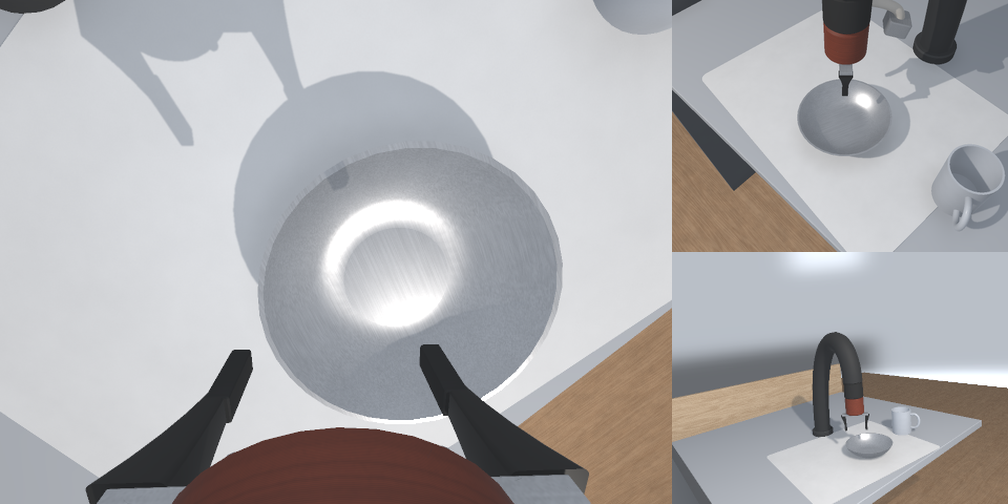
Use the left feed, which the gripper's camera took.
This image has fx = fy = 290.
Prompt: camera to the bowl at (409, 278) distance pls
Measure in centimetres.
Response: It's about 19.2 centimetres away.

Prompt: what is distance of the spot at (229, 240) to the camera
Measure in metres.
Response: Depth: 0.188 metres.

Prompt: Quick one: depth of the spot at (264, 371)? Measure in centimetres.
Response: Looks like 21.4 centimetres.

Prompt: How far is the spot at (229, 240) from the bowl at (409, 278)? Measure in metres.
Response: Roughly 0.120 metres in a straight line.

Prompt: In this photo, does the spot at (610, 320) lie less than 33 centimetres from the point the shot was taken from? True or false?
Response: True.

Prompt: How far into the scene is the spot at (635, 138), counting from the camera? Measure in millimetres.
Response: About 174 millimetres.

